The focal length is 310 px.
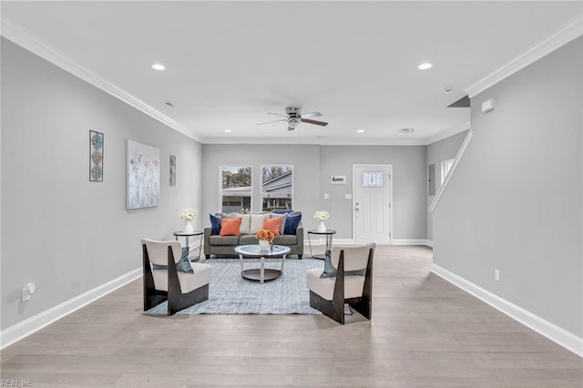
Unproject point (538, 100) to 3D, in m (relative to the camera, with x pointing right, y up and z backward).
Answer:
(2.37, 0.89, -3.01)

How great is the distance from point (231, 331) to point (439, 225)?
3687mm

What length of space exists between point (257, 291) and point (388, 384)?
2.23m

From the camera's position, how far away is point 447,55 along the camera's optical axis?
312cm

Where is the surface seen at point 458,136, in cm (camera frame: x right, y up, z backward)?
(348, 120, -654)

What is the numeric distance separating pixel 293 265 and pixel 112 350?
3408mm

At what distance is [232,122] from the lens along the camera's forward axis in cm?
616

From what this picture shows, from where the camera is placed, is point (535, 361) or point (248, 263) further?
point (248, 263)

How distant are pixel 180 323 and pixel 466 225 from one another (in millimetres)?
3741

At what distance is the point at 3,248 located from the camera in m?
2.58

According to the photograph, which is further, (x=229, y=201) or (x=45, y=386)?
(x=229, y=201)

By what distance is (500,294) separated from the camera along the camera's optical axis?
11.5 feet

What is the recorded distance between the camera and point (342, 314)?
3.09m

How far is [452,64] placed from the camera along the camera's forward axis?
3.34 m

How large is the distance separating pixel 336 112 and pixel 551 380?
14.1 feet

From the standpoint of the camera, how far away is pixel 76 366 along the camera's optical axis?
2.33 m

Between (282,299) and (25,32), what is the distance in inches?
141

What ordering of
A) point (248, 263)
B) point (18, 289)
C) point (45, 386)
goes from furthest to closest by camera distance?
1. point (248, 263)
2. point (18, 289)
3. point (45, 386)

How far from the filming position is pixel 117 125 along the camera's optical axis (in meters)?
4.25

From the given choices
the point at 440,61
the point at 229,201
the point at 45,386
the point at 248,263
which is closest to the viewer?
the point at 45,386

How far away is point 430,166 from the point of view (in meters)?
7.87

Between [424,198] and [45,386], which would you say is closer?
[45,386]

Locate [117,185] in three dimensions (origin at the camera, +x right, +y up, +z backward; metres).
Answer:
(-2.33, 0.12, -4.20)
